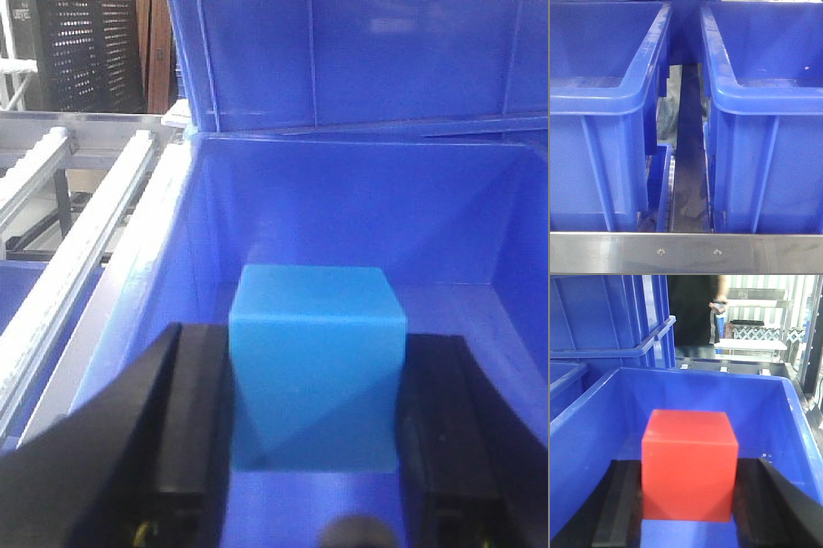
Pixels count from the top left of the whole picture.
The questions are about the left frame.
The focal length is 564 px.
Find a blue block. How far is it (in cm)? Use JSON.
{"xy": [313, 365], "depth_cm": 11.1}
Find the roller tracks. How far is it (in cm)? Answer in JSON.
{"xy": [52, 275], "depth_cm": 64.2}
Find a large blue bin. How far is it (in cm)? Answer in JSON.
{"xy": [347, 205], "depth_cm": 58.3}
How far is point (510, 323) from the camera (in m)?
0.58
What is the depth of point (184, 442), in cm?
8.5
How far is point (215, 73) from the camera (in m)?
0.54
